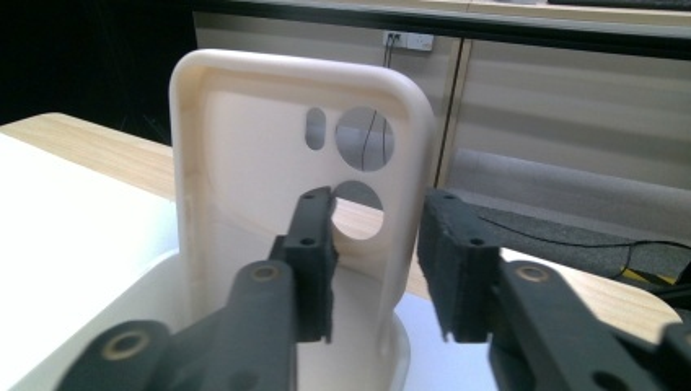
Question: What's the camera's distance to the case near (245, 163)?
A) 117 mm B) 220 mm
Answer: A

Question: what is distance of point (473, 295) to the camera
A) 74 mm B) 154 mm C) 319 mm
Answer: A

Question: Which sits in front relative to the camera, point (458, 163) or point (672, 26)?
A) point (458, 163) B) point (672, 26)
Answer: B

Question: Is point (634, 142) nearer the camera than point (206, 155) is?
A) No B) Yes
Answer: A

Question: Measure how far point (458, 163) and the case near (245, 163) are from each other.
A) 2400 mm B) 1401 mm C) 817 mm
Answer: B

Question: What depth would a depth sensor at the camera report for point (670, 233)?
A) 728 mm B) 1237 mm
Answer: B

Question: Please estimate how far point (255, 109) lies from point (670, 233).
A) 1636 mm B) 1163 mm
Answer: A

